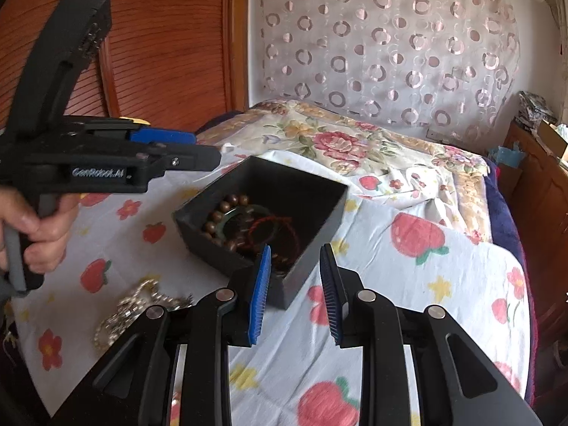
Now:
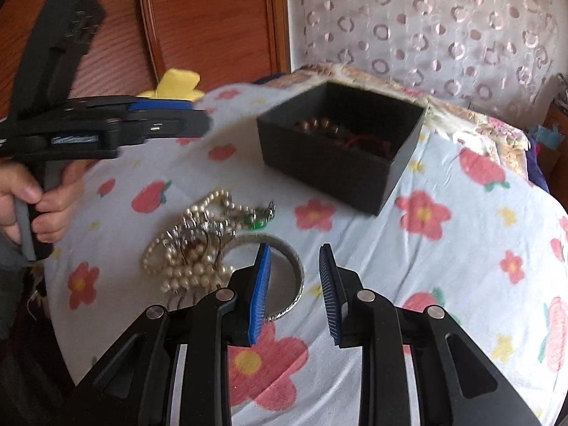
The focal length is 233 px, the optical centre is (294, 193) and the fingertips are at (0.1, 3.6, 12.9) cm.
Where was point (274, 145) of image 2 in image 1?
[189, 239]
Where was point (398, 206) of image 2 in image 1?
[311, 297]
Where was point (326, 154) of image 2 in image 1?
[229, 258]
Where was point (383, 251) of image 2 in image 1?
[289, 345]
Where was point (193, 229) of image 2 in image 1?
[128, 317]
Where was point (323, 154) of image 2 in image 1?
[226, 257]
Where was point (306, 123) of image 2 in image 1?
[226, 204]
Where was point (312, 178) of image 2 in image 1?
[224, 272]
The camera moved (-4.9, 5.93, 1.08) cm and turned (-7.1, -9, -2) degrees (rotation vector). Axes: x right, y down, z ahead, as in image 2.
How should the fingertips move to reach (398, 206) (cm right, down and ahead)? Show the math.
Match in image 1: (311, 297)
Lens distortion: too large to triangulate
Depth: about 19.3 cm
Right of the camera: about 9.3 cm
Down from the camera: about 1.1 cm
Offset = (right, down, depth) - fingertips = (9.3, 1.1, 19.3) - (0.1, 3.6, 12.9) = (9.2, -2.5, 6.4) cm
Is that point where the fingertips would close? no
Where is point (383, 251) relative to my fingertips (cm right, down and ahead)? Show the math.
Match in image 1: (289, 345)
Lens distortion: too large to triangulate
Depth: about 16.3 cm
Right of the camera: about 6.7 cm
Down from the camera: about 4.4 cm
Offset = (right, down, depth) - fingertips = (6.7, 4.4, 16.3) - (0.1, 3.6, 12.9) = (6.6, 0.8, 3.4) cm
Is that point where the fingertips would close? no
